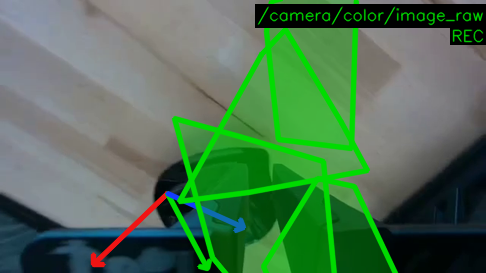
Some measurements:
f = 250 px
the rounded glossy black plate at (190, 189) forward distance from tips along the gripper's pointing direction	5.7 cm
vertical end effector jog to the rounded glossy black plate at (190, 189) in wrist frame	Down by 4.4 cm
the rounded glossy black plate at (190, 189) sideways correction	Left by 4.8 cm
